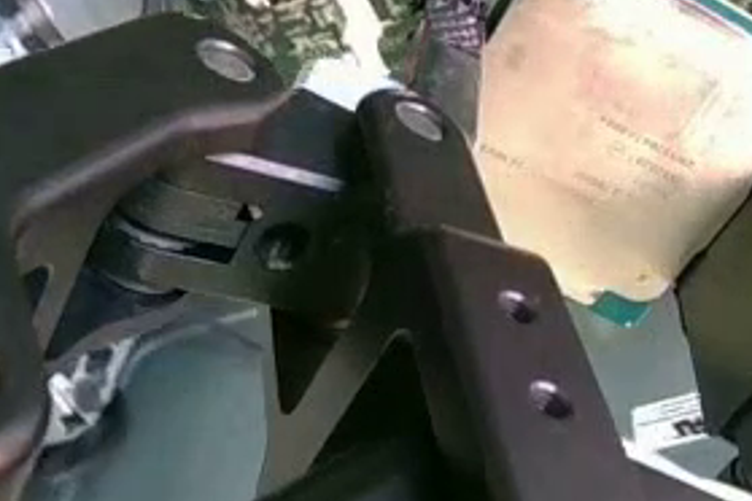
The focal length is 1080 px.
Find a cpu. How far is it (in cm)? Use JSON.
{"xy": [640, 114], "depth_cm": 14.2}
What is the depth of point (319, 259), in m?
0.106
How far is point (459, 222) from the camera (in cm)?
9.7
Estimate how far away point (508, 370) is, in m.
0.078
